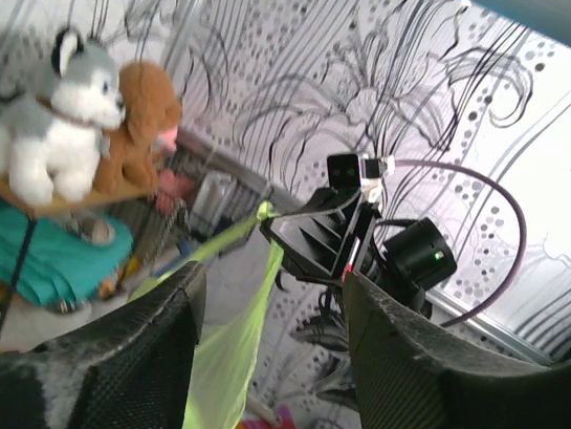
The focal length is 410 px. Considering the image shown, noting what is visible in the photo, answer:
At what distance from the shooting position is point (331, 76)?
86.5 centimetres

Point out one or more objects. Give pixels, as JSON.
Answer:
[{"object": "green bag", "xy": [225, 361]}]

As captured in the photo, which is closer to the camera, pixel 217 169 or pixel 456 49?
pixel 456 49

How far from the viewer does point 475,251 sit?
0.816 meters

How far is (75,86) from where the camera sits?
53.9 centimetres

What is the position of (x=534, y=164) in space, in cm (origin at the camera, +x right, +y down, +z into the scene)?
(46.0, -9.2, 75.7)

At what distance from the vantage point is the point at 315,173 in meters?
0.908

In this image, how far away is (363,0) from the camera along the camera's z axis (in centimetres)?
82.4

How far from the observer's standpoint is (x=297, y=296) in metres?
0.973

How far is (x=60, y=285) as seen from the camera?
62.5cm

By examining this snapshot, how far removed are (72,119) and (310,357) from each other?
733mm

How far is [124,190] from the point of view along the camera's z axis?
0.728 metres

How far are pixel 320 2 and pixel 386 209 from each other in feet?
1.472

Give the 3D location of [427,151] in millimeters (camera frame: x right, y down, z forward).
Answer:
(283, -125, 819)

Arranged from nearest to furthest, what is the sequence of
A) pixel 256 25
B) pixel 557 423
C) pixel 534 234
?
pixel 557 423, pixel 534 234, pixel 256 25

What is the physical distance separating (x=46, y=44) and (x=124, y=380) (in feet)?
2.630

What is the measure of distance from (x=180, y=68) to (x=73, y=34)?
48.3 centimetres

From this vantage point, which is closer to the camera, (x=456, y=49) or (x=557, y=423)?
(x=557, y=423)
